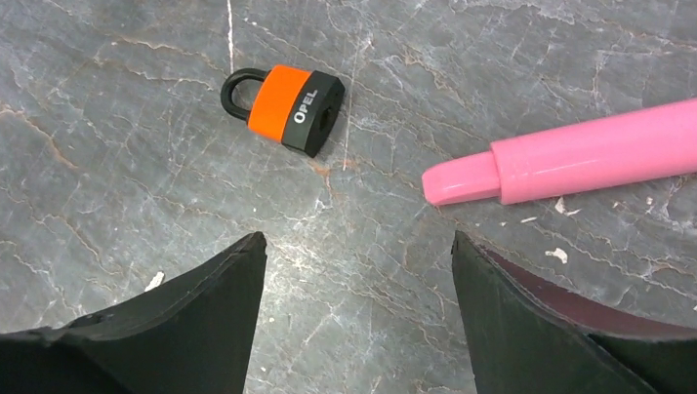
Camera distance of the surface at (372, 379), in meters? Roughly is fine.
Around 0.22m.
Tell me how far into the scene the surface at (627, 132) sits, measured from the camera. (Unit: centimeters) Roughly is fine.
Around 18cm.
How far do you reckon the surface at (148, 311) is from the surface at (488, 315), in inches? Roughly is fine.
Around 3in.
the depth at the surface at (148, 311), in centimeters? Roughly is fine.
Around 8cm.
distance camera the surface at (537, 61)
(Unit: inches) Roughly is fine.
Around 9in.
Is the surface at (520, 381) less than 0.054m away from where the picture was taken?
No.
